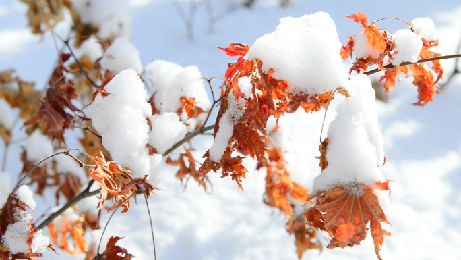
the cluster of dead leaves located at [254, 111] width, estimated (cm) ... 7.5
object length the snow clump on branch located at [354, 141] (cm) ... 8.4
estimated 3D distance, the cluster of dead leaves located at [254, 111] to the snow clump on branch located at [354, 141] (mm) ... 80
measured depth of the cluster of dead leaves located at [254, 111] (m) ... 0.339
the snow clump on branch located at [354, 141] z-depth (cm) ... 34.6
